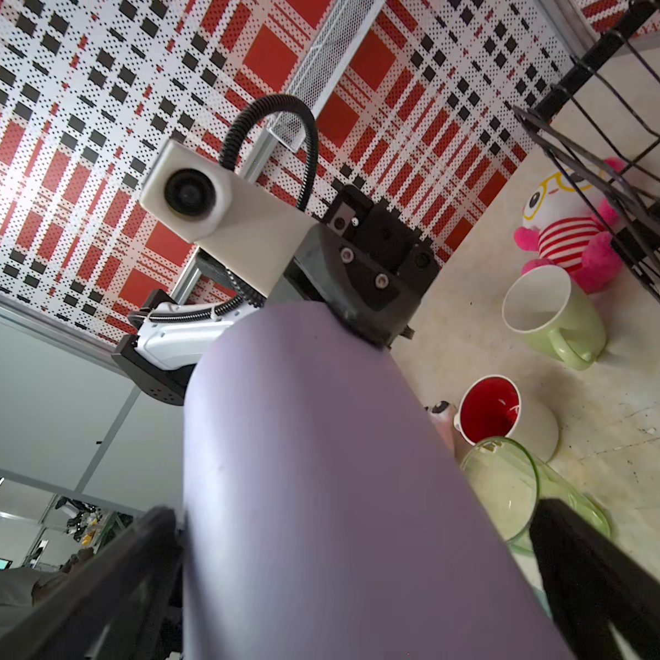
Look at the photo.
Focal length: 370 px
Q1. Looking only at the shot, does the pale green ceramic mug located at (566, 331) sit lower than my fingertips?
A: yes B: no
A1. B

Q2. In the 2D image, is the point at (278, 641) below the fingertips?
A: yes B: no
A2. A

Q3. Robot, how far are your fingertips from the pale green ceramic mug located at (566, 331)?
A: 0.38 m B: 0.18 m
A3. A

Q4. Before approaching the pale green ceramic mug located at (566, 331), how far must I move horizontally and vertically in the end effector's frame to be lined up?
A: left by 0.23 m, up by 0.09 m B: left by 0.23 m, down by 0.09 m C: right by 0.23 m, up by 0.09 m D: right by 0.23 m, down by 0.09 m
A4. D

